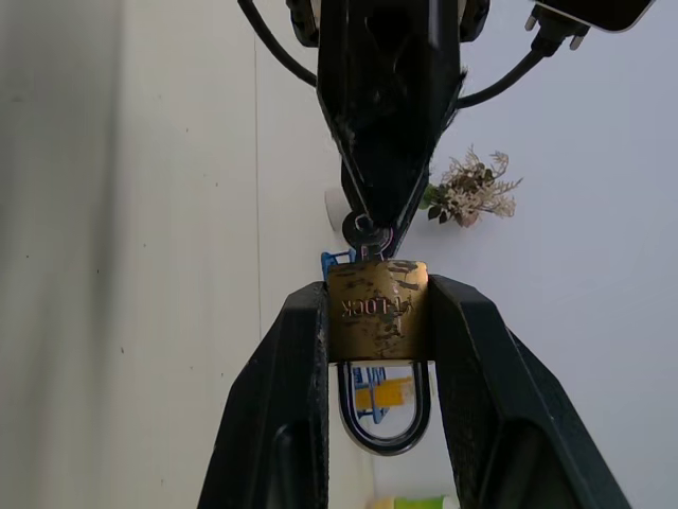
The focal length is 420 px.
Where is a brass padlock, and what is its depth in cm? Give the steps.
Pixel: (378, 310)
Edges: (377, 260), (378, 359)
Size in the image = √((378 − 377)² + (359 − 260)²) = 99 px
Physical size ≈ 2.3 cm
Distance = focal length × physical size ÷ size in the image = 420 × 2.3 ÷ 99 = 9.8 cm
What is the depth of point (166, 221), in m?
0.251
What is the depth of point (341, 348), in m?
0.095
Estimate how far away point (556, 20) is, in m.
0.137
